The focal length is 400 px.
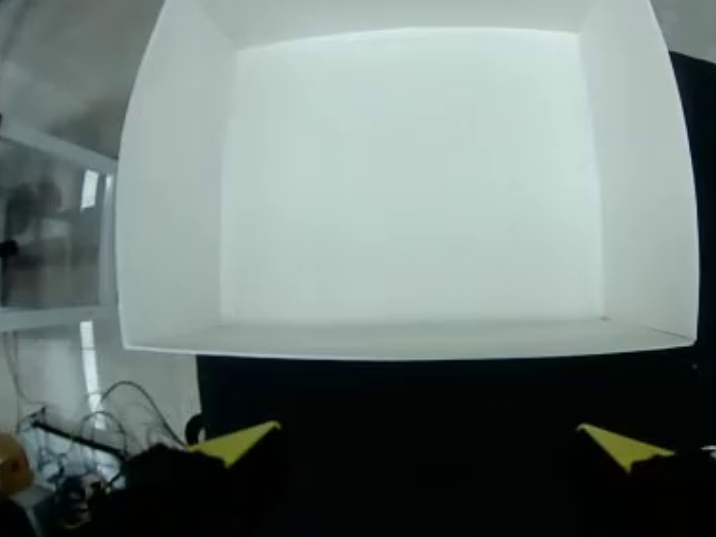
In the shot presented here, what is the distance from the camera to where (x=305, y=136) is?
372 millimetres

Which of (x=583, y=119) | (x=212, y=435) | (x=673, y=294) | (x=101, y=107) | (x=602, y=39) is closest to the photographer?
(x=673, y=294)

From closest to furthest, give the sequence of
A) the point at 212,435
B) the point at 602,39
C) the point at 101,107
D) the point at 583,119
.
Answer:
the point at 602,39 → the point at 583,119 → the point at 212,435 → the point at 101,107

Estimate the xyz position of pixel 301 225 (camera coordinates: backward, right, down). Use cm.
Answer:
(-36.9, -5.2, -4.0)

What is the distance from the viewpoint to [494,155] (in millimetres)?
340

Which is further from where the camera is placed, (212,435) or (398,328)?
(212,435)

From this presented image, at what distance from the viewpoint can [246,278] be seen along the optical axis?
377 millimetres

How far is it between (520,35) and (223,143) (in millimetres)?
323

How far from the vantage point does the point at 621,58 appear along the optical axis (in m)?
0.246

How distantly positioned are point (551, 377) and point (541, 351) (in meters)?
0.148

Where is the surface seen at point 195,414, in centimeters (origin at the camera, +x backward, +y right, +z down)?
(-129.4, -60.3, 50.5)

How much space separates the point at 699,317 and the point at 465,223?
0.267 metres

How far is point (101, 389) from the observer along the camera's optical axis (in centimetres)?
132.3

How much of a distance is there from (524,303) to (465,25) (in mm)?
287

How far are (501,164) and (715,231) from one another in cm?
25.0

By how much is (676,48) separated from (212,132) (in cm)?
158.9

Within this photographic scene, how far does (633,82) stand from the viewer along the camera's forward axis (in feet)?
0.772

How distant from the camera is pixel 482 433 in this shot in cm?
33.3

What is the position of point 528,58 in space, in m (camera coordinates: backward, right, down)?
(-0.336, 0.161, -0.215)

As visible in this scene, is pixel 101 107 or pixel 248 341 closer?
pixel 248 341

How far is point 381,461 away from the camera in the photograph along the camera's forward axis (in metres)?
0.349

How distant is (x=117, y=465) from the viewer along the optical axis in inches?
46.06

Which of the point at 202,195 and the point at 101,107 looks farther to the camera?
the point at 101,107
